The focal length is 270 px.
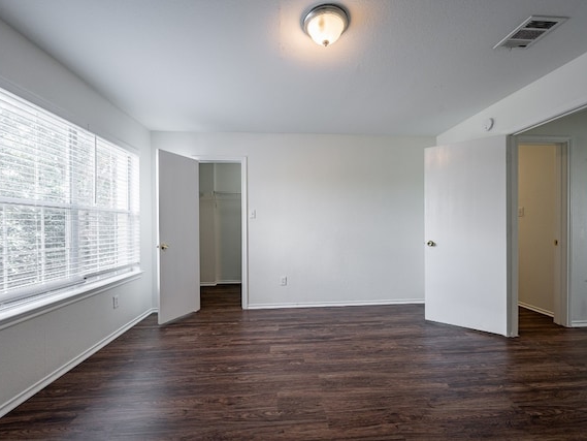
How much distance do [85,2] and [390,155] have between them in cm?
334

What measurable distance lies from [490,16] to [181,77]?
7.11ft

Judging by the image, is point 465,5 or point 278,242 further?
point 278,242

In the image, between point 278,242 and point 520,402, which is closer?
point 520,402

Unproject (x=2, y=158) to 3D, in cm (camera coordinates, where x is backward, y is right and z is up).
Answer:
(-165, -174, 37)

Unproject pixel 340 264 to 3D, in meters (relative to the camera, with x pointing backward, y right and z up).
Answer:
(-3.66, 0.65, -0.61)

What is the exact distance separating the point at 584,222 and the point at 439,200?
151 centimetres

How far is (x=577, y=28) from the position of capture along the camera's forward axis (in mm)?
1630

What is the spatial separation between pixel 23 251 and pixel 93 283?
0.79 meters

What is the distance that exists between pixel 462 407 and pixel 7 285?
2.90 m

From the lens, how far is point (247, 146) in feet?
11.7

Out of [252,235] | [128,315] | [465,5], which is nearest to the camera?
[465,5]

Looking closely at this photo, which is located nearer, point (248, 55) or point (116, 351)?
point (248, 55)

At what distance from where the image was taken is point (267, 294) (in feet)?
11.8

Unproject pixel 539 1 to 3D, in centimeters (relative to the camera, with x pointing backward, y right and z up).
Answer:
(-143, 133, 118)

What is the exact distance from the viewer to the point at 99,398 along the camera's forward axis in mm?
1799

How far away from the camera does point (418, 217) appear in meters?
3.71

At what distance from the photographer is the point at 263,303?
359cm

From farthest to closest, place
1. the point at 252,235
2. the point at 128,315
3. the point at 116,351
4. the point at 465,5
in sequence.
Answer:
1. the point at 252,235
2. the point at 128,315
3. the point at 116,351
4. the point at 465,5

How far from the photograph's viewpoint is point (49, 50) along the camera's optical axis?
1913 millimetres

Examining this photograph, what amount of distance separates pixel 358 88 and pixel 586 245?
119 inches

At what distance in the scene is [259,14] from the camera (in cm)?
153

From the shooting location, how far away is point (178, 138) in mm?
3537
